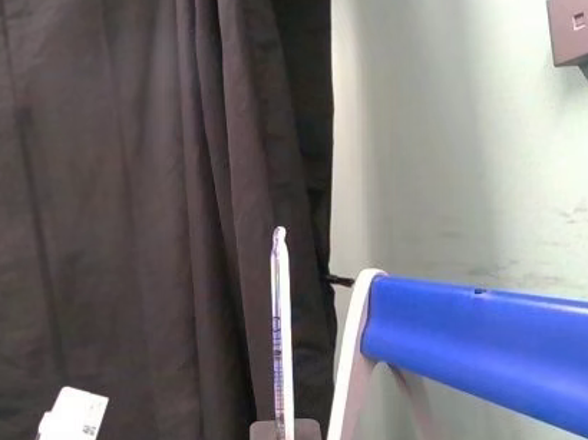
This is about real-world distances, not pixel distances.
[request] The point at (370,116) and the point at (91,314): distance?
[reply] 707 millimeters
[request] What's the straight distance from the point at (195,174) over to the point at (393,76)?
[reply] 436 millimeters
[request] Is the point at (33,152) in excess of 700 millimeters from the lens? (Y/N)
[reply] Y
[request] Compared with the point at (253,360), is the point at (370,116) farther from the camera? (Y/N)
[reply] Y
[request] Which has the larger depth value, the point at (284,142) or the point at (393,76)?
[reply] The point at (393,76)
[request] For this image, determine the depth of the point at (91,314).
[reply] 1094 millimeters
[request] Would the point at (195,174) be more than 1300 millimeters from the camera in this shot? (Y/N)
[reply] N
